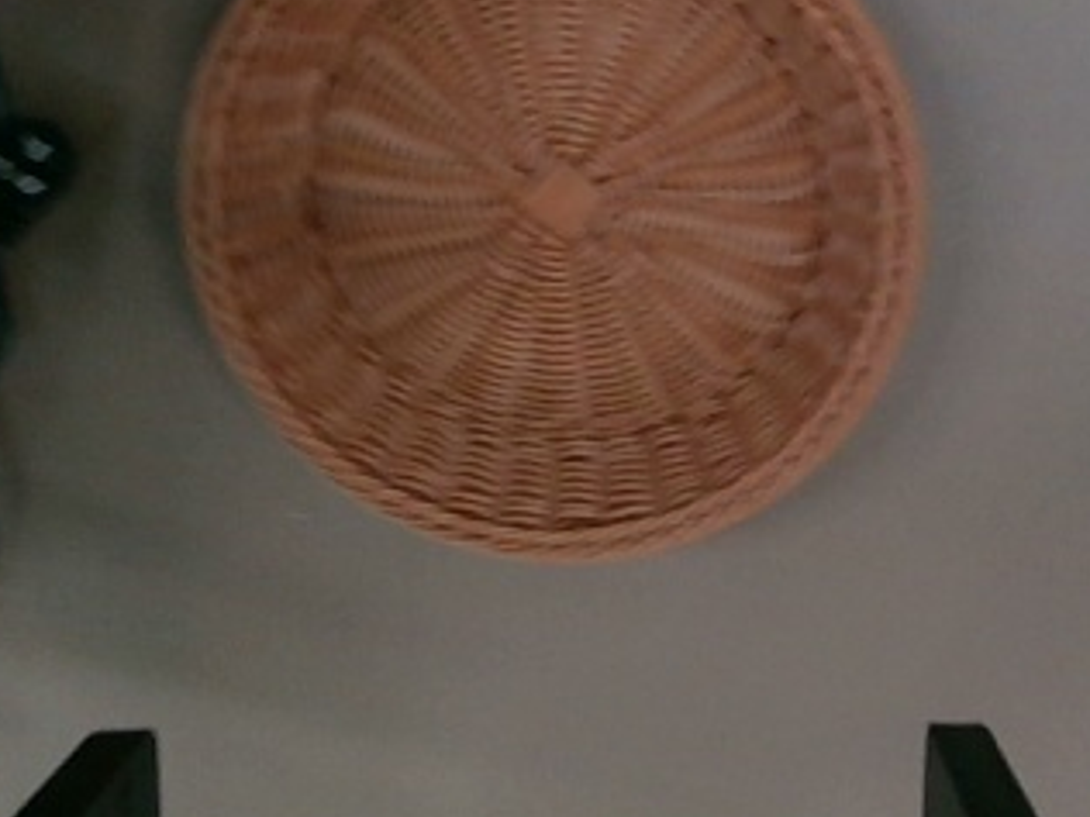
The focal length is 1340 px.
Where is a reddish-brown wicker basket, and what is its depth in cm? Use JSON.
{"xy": [557, 208], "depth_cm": 56.5}
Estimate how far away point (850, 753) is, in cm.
64.3
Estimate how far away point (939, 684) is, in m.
0.63
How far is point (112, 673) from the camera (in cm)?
64.3
